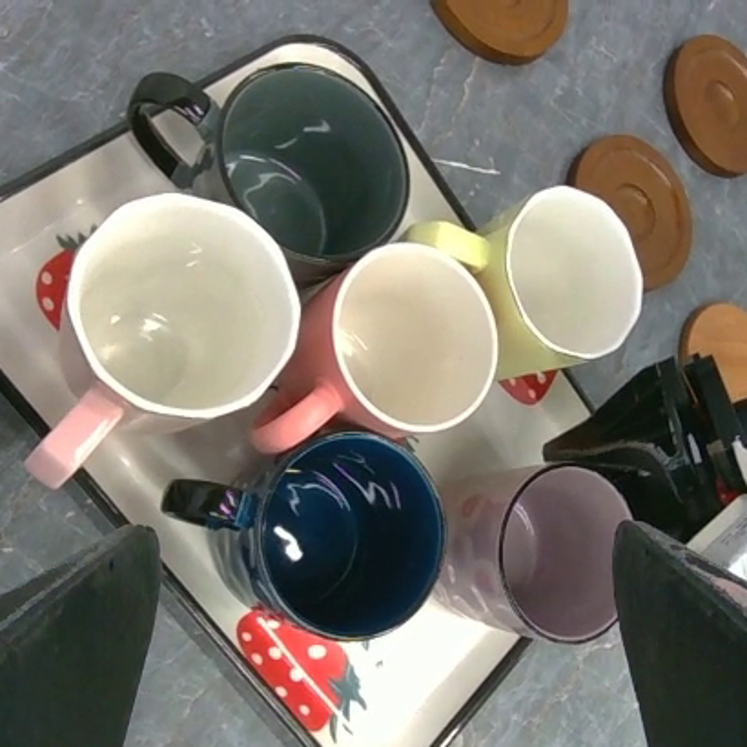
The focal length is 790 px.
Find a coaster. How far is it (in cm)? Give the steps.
Pixel: (622, 172)
Edges: (598, 141), (684, 265)
Size in pixels = √((684 - 598)² + (265 - 141)²) = 151 px
Real size ≈ 10.7 cm
Distance = focal length · real size / size in pixels = 790 · 10.7 / 151 = 56.0 cm
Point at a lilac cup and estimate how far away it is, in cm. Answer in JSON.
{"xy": [521, 551], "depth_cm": 45.3}
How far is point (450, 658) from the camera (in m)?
0.448
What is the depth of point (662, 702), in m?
0.120
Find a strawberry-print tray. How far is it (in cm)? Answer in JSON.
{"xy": [381, 696], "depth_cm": 42.5}
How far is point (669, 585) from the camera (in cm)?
11.8
